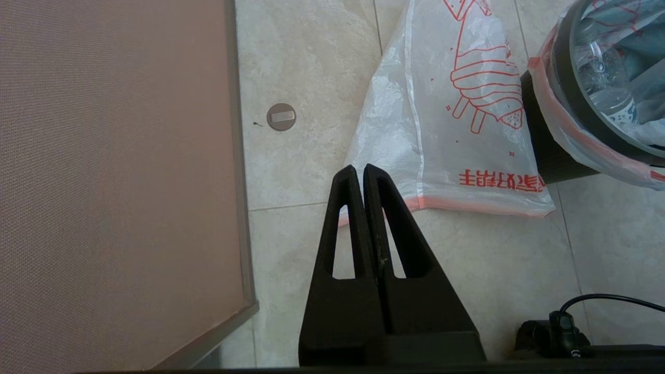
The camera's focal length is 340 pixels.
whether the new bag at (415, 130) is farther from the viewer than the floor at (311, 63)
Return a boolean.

False

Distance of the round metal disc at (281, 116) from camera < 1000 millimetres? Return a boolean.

True

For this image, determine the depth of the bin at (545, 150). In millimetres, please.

493

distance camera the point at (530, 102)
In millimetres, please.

494

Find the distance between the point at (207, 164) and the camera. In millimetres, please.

490

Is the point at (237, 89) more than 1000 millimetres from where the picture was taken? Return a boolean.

False

